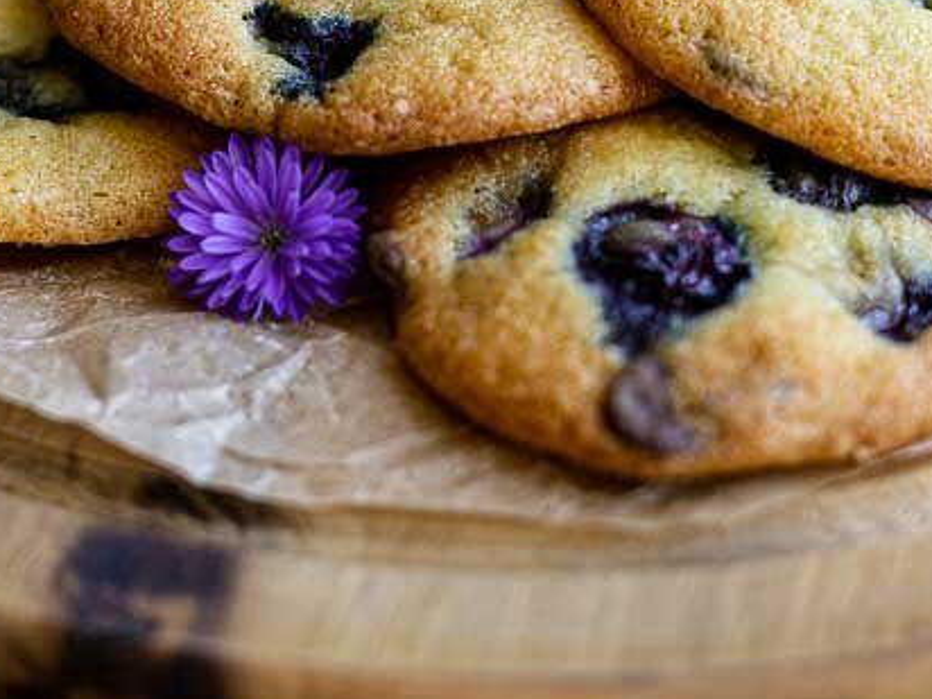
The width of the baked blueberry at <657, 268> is 0.7 inches.
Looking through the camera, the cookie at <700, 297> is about 13.9 inches away.
